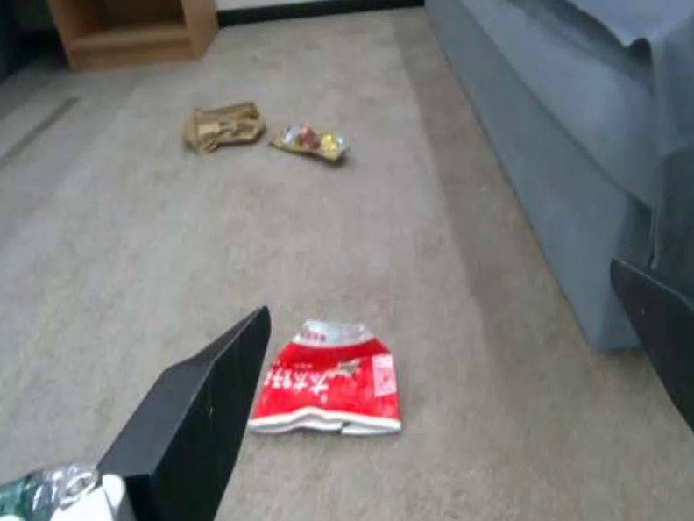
### Guess the length of the red-and-white packet. [millimeters]
Roughly 150 millimeters at its longest.

